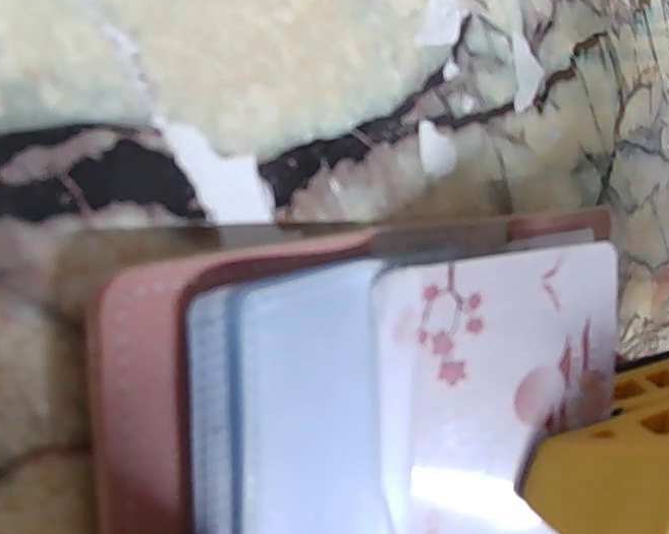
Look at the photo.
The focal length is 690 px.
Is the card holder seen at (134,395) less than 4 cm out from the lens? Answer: Nope.
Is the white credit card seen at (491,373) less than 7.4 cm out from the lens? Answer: Nope.
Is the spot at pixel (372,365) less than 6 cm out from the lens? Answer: Nope.
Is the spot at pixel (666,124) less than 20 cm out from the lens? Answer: Nope.
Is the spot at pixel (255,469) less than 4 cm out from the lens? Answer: Nope.
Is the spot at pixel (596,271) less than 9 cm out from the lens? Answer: Nope.
